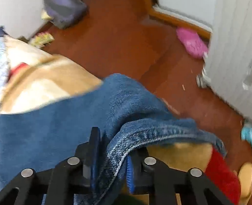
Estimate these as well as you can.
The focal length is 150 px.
**Question:** What's the camera depth reading for the point at column 44, row 92 (mm)?
**Answer:** 229

**Question:** Which of the point at column 139, row 77 and the point at column 145, row 192 is the camera farther from?
**Answer:** point at column 139, row 77

**Question:** what's the real distance the point at column 45, row 64 to the point at column 145, row 192
(in mm)
**Answer:** 333

